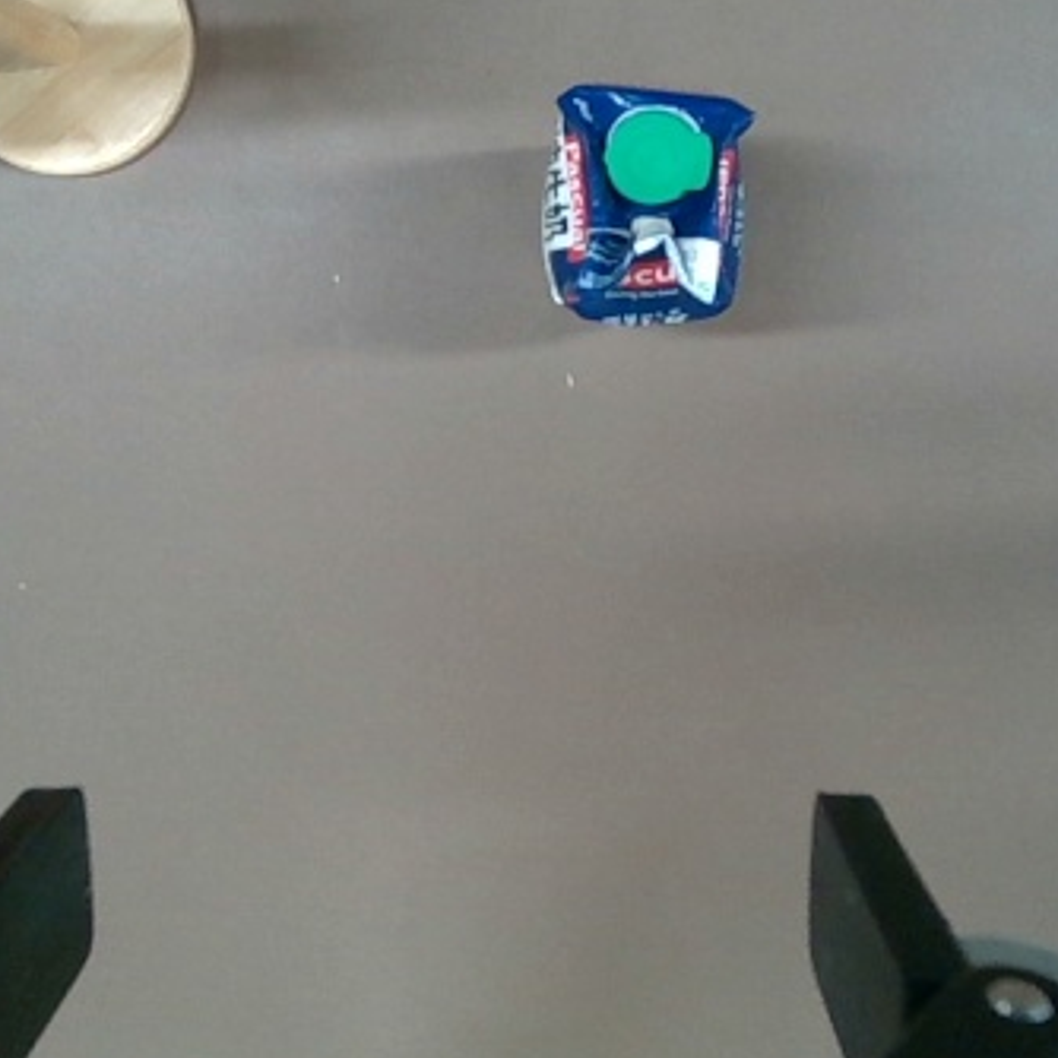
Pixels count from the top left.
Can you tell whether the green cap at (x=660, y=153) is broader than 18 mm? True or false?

true

